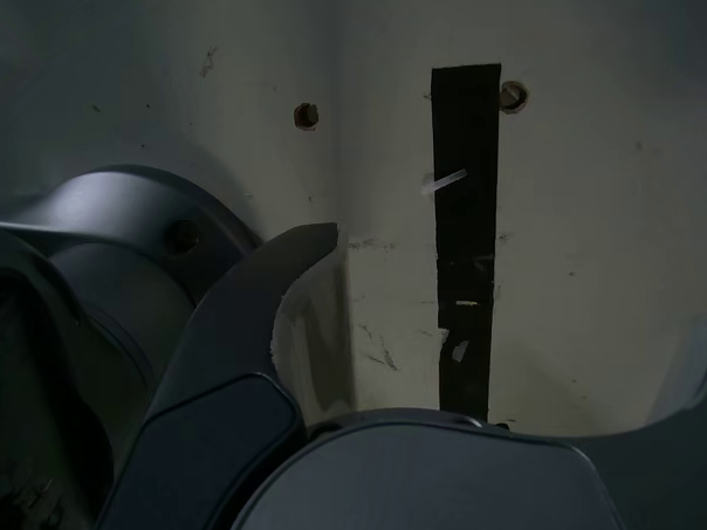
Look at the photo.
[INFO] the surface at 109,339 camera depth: 5.5 inches
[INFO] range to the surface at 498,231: 6.4 inches
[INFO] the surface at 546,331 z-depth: 6.9 inches
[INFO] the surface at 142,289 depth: 6.3 inches
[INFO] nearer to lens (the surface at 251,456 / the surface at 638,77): the surface at 251,456
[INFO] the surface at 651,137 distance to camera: 5.5 inches
